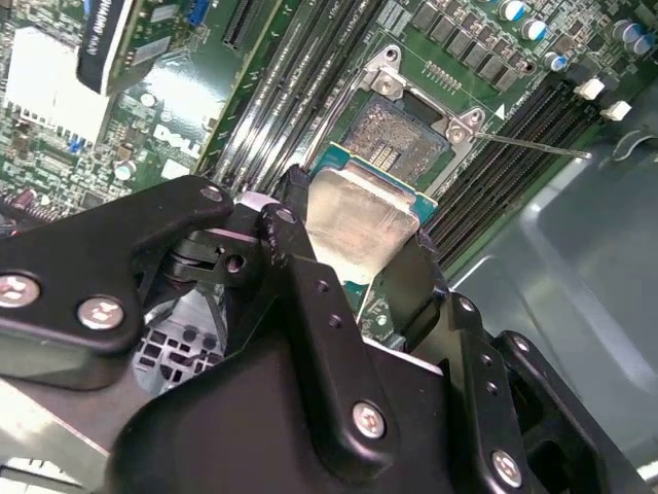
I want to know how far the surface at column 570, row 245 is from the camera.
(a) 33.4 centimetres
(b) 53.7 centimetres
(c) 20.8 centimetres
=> (c)
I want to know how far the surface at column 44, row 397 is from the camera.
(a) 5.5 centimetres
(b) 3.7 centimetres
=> (a)
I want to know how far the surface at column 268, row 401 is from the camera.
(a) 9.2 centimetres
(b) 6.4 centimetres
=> (b)
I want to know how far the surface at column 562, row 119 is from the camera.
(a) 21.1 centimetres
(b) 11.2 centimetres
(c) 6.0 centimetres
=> (a)
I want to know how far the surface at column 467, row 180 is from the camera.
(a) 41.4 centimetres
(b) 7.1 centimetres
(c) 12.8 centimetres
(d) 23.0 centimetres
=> (d)
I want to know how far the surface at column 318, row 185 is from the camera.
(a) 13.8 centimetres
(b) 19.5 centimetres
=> (a)
